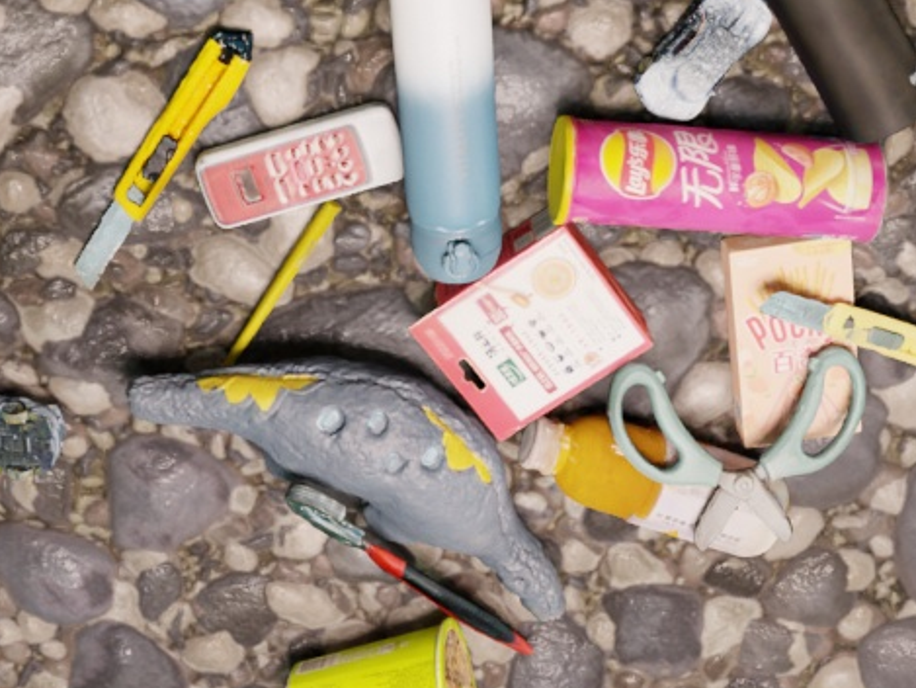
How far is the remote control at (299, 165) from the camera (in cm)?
117.7
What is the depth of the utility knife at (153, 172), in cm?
117.3
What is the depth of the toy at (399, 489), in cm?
122.4
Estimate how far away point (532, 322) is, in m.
1.19
